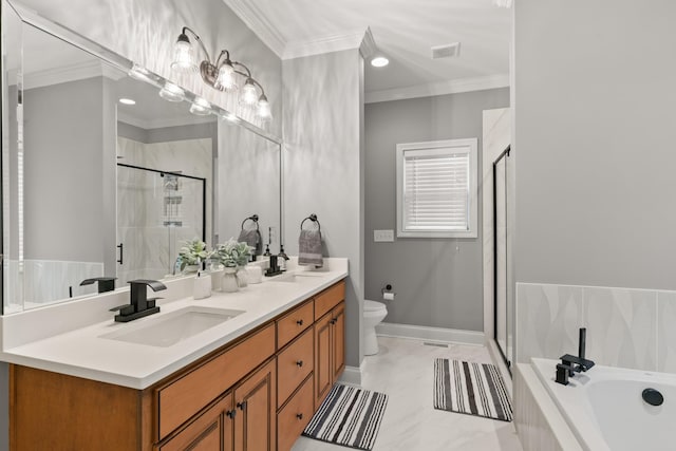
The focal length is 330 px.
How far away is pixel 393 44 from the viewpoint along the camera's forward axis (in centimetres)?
274

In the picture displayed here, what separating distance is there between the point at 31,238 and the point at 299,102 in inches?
81.1

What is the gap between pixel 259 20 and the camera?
2352 mm

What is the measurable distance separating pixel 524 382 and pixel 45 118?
7.83 feet

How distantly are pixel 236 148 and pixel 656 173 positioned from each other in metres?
2.40

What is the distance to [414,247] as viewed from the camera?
139 inches

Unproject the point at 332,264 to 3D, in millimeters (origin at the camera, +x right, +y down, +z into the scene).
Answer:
(-46, 310, 2600)

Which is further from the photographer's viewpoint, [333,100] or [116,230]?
[333,100]

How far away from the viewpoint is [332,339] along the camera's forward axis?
2.26 meters

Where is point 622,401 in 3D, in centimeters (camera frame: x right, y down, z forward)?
(133, 83, 154)

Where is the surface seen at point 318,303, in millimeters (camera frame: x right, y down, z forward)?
(-120, 482, 2021)

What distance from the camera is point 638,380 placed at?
1.56 metres

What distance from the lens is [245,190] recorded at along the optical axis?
2.31m

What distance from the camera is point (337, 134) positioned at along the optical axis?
2.61m

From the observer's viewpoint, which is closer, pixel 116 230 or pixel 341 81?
pixel 116 230

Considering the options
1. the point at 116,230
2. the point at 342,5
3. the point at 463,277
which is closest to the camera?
the point at 116,230

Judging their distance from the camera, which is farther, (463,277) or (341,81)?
(463,277)

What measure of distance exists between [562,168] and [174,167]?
2.09m

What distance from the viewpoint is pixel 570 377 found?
159 centimetres

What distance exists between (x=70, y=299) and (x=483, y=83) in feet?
12.1

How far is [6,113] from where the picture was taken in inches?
41.1

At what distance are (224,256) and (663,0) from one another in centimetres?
265

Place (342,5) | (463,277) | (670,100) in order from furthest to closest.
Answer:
(463,277) > (342,5) > (670,100)
